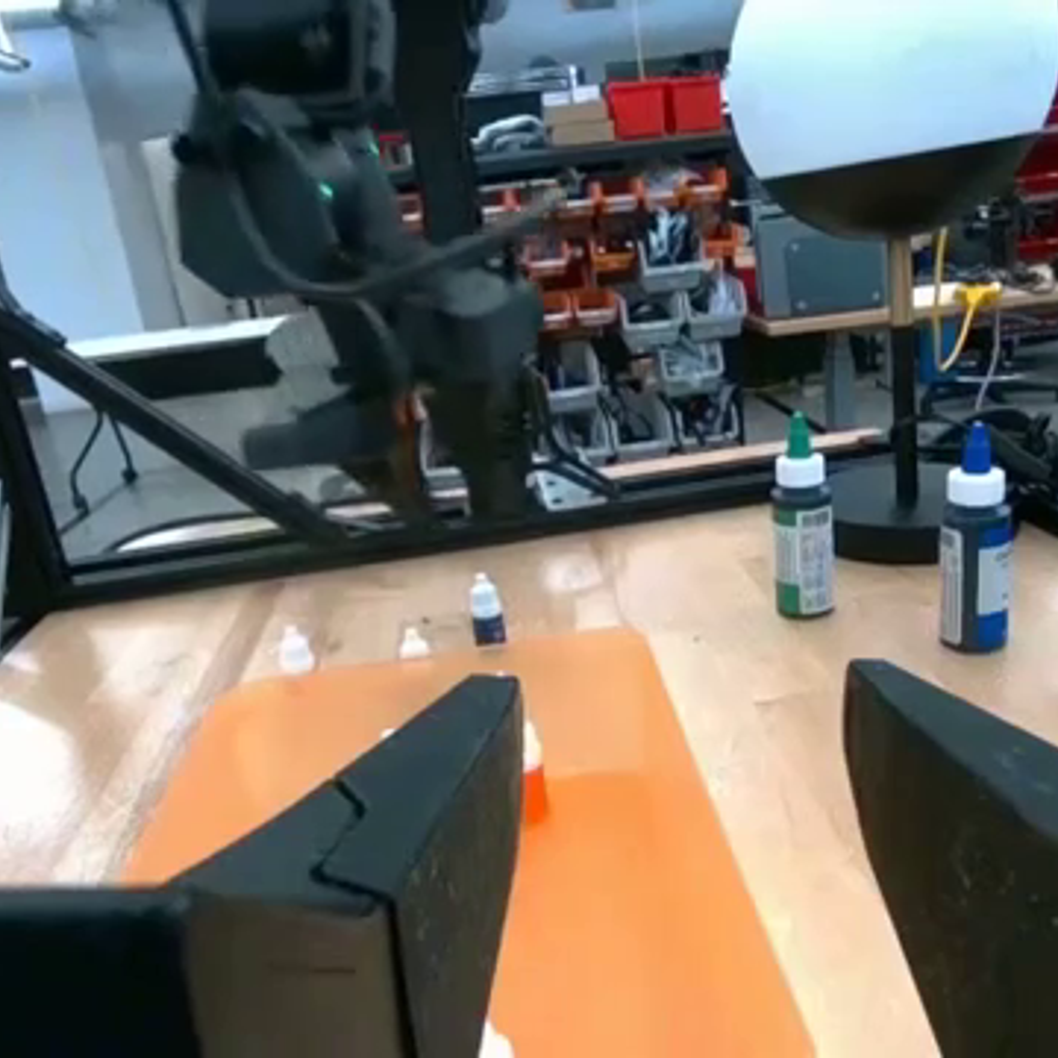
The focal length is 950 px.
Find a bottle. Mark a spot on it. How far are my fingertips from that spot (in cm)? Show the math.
Where the fingertips would meet: pixel (687, 691), depth ≈ 10.9 cm
Bottle: pixel (980, 527), depth ≈ 47.8 cm
Forward = object depth - fingertip depth = 47.8 - 10.9 = 36.9 cm
Right of the fingertips ≈ 18.4 cm
Down from the fingertips ≈ -2.0 cm
Distance = sqrt(forward^2 + right^2 + down^2) = sqrt(36.9^2 + 18.4^2 + (-2.0)^2) = 41.3 cm
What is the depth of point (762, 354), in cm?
255.9
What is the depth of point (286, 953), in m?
0.041
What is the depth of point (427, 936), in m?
0.063
